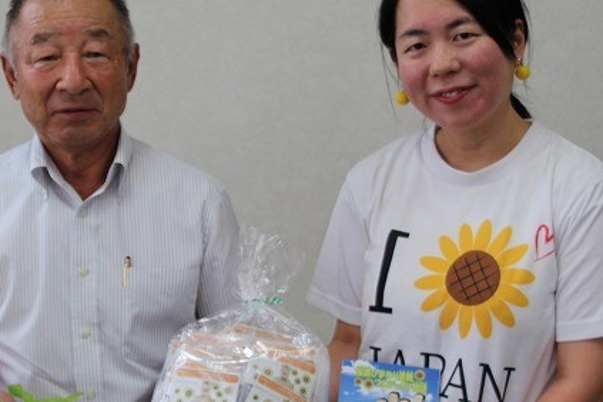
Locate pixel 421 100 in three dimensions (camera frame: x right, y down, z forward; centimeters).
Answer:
(17, -15, 141)

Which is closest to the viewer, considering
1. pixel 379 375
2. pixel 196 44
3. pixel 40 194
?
pixel 379 375

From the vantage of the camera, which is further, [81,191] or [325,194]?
[325,194]

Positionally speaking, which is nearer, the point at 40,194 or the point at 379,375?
the point at 379,375

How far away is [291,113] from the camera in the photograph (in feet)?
8.06

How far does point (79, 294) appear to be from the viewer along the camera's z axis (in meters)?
1.52

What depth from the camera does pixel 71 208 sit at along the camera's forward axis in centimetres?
156

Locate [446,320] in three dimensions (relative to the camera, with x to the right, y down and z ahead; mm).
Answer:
(200, 164, 1343)

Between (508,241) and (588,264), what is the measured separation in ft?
0.35

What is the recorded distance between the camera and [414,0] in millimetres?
1391

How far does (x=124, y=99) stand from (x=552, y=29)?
4.24 feet

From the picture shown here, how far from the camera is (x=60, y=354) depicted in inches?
59.3

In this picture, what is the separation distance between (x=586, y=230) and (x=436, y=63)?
1.00ft

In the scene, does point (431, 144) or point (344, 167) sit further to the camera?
point (344, 167)

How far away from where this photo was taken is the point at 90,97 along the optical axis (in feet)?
4.88

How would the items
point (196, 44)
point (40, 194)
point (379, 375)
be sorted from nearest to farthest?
point (379, 375), point (40, 194), point (196, 44)

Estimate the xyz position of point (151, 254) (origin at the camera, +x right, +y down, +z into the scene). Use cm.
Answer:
(-24, 9, 155)

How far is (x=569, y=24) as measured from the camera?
2432 millimetres

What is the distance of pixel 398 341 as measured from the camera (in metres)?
1.38

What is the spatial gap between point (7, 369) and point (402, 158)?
0.72m

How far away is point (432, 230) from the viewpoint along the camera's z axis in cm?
140

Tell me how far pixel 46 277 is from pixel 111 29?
0.41 metres

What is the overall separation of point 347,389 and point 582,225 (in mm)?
390
